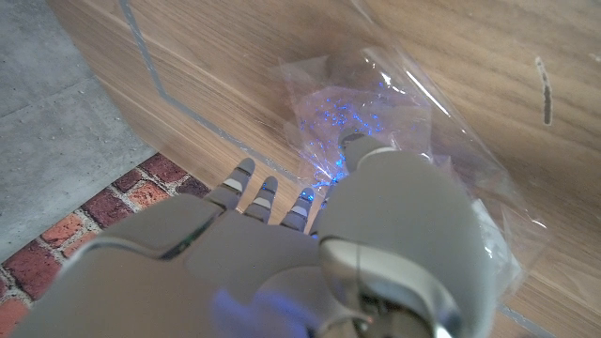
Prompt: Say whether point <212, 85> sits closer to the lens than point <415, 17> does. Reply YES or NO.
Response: NO

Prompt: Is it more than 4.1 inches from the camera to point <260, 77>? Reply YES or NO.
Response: YES

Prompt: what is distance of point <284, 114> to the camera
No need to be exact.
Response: 8 inches

